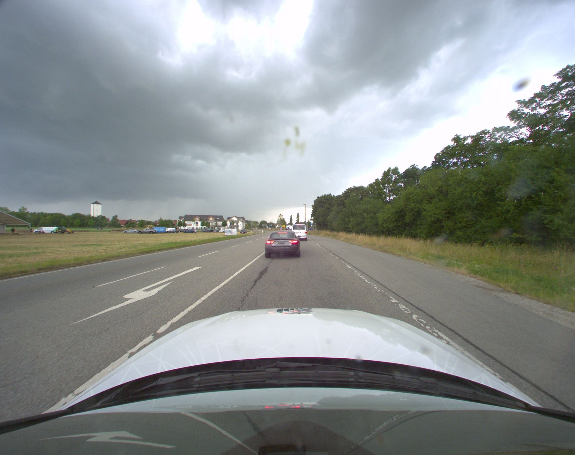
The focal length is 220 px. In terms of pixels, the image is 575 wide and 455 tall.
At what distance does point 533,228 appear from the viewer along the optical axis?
12648 mm

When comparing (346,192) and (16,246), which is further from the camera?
(346,192)

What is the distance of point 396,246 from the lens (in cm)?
1464

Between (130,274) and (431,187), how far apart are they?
66.6ft

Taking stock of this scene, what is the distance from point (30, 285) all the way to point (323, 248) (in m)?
13.7

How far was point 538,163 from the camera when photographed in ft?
39.4

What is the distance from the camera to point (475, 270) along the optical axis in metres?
7.65

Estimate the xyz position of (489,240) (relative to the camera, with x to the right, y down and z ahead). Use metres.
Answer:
(12.66, 0.92, 13.73)

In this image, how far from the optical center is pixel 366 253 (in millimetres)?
13209

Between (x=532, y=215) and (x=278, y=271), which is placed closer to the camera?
(x=278, y=271)

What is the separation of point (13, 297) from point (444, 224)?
21802 mm

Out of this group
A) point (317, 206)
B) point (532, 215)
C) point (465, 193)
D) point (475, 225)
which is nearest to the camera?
point (532, 215)

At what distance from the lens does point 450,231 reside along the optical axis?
1723 cm

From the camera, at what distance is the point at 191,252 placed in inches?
569

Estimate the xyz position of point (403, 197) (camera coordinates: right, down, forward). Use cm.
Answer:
(1043, -265, 2003)

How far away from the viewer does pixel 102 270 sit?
858cm

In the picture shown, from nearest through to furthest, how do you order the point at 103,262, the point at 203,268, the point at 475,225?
the point at 203,268 < the point at 103,262 < the point at 475,225

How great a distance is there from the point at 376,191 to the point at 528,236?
2946 cm

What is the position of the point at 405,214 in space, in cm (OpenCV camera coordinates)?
(1304, -137, 2458)

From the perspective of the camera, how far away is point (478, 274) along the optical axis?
7.41m

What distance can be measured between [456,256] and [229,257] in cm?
1196

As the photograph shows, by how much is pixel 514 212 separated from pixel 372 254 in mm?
8156

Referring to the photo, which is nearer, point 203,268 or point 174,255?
point 203,268
